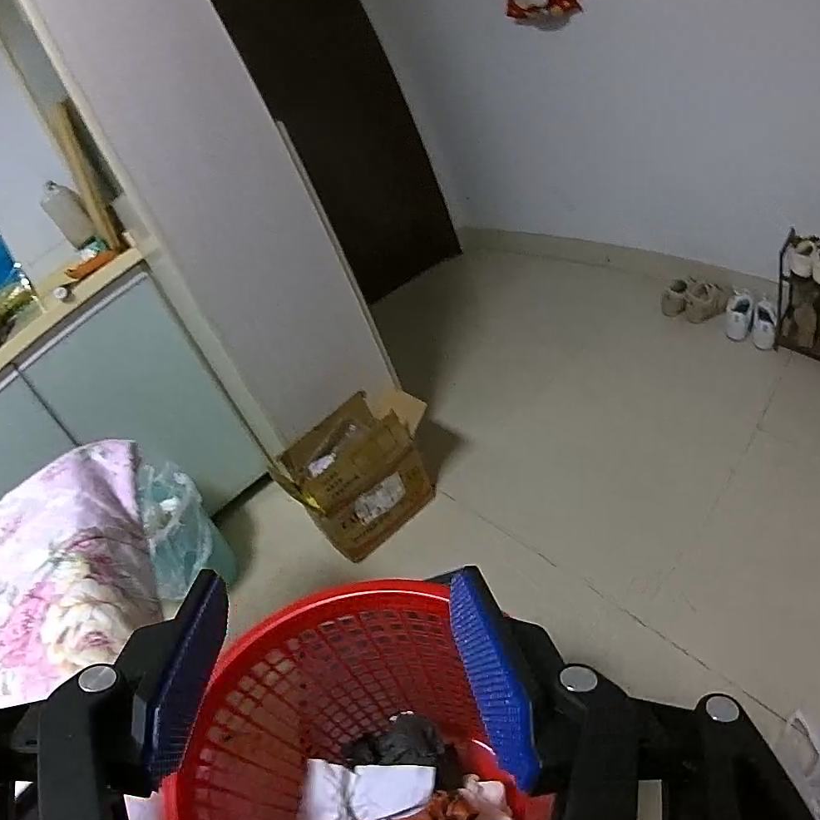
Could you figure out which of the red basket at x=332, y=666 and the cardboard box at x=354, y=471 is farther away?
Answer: the cardboard box
